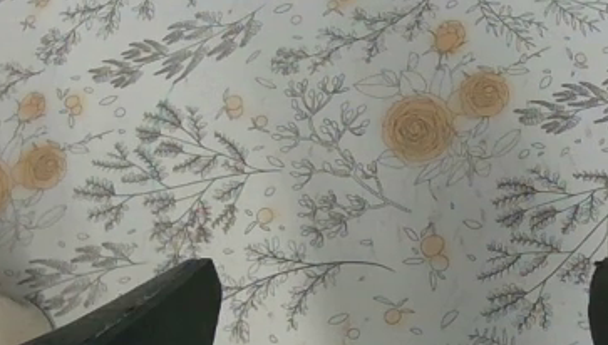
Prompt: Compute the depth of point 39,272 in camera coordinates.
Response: ~43.3 centimeters.

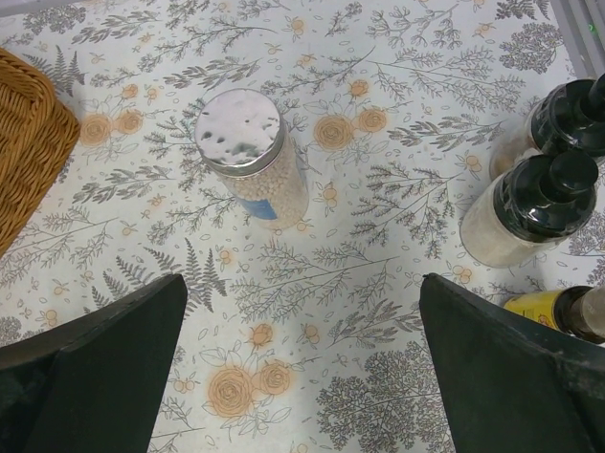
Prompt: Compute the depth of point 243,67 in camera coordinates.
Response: ~45.2 centimeters.

